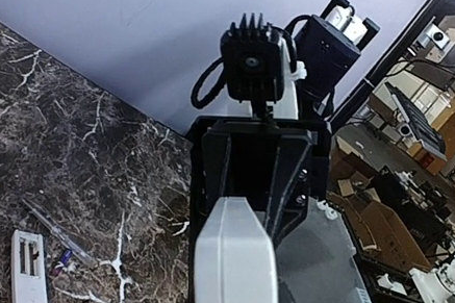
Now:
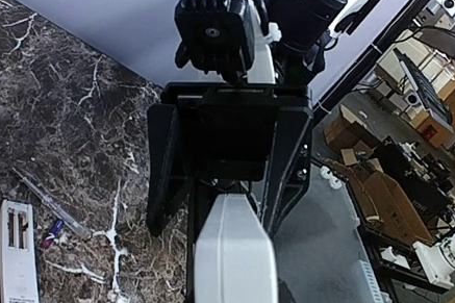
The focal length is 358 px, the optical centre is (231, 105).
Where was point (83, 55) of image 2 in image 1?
[86, 92]
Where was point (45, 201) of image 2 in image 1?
[53, 232]
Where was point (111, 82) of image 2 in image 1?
[114, 119]
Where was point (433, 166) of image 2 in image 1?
[430, 193]
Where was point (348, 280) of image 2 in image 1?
out of view
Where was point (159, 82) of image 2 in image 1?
[160, 119]
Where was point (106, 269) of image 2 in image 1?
[112, 296]
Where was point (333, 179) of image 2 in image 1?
[329, 210]
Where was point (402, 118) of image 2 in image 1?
[399, 147]
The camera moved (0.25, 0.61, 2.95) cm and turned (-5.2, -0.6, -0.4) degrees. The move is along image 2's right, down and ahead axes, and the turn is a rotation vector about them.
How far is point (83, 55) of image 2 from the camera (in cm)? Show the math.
Match in image 1: (86, 92)
Lens distortion: too large to triangulate
Estimated depth ~ 66.7 cm
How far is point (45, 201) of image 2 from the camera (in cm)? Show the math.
Match in image 1: (53, 232)
Lens distortion: too large to triangulate
Estimated depth ~ 37.7 cm
